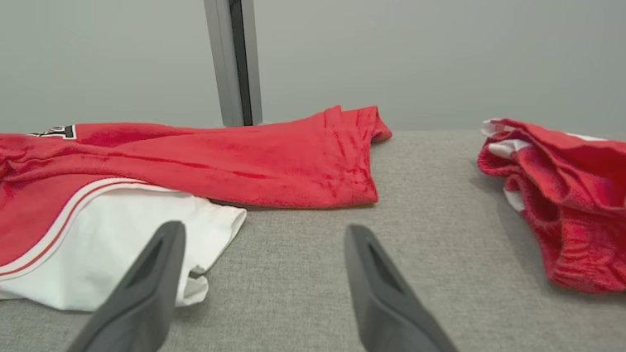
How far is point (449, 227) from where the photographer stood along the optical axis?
254 mm

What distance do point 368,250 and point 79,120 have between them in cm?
76.0

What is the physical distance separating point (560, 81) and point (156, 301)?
73.1cm

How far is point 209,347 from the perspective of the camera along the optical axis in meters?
0.177

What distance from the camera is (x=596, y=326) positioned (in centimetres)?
19.2

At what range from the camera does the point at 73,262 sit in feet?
0.655

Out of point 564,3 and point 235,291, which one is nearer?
point 235,291

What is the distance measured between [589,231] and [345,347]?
0.126m

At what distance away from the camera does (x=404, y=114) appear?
0.700 metres

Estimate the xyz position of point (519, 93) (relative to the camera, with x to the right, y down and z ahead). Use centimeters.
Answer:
(31.8, -12.7, 67.5)

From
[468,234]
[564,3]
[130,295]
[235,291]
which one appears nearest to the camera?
[130,295]

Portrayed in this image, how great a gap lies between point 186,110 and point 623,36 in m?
0.666

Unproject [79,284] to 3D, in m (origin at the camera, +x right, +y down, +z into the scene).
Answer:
(-0.118, 0.054, 0.190)

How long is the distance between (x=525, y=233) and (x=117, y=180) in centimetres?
24.8

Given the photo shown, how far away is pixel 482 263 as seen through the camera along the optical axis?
226 mm

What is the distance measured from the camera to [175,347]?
176mm

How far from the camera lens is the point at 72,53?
651 millimetres

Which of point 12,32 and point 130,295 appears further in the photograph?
point 12,32

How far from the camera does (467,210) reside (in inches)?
10.67

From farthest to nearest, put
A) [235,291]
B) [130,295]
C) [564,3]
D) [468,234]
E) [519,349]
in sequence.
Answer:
1. [564,3]
2. [468,234]
3. [235,291]
4. [519,349]
5. [130,295]

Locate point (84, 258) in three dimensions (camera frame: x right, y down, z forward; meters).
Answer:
(-0.118, 0.042, 0.195)

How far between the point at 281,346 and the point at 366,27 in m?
0.556

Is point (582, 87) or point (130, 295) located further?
point (582, 87)
